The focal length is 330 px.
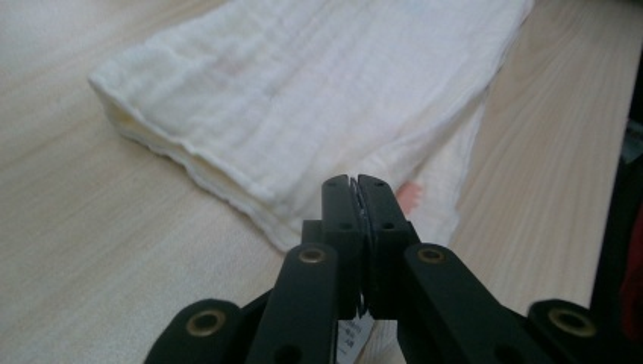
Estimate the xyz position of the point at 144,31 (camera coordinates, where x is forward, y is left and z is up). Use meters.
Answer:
(0.150, 0.081, 0.069)

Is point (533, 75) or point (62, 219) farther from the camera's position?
point (533, 75)

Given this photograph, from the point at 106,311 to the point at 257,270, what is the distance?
0.044 metres

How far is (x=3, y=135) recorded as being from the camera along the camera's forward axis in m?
0.112

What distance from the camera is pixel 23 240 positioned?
0.324ft

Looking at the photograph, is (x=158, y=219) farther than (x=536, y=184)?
No

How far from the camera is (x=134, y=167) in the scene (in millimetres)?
118

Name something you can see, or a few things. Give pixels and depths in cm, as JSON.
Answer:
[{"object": "cloth", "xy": [304, 91], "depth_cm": 14.7}]

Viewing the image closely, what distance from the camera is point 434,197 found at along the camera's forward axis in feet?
0.447

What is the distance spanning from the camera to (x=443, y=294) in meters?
0.057

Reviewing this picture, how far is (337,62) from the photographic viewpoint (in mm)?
168

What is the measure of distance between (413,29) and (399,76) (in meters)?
0.048

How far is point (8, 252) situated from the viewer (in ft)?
0.316

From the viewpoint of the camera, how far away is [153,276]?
0.102 meters

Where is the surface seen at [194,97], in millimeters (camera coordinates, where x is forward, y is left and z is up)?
(132, 51, 34)

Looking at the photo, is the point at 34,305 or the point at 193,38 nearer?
the point at 34,305

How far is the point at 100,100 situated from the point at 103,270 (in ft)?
0.213

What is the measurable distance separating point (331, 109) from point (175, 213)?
0.073 m
